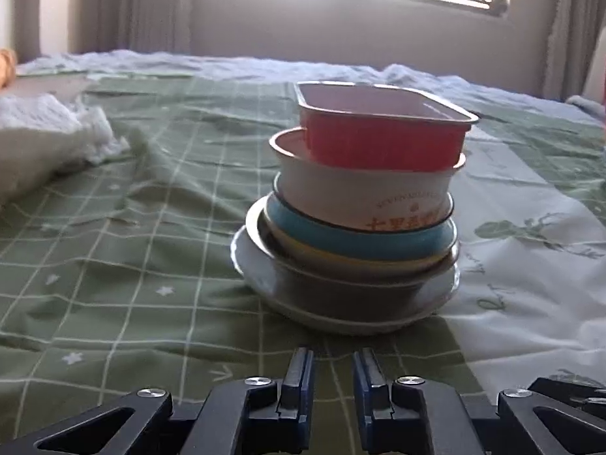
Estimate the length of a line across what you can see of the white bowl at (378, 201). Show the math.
Real size ≈ 12.4 cm
Opposite edges: (280, 170), (450, 198)
Size in the image = √((450 - 280)² + (198 - 170)²) = 172 px
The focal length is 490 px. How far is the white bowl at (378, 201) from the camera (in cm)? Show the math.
Depth = focal length × real size / size in the image = 490 × 12.4 / 172 = 35.3 cm
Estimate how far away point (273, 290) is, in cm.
35.2
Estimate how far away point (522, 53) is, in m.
2.26
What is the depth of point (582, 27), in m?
2.01
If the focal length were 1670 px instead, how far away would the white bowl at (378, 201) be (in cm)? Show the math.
Depth = focal length × real size / size in the image = 1670 × 12.4 / 172 = 120.4 cm
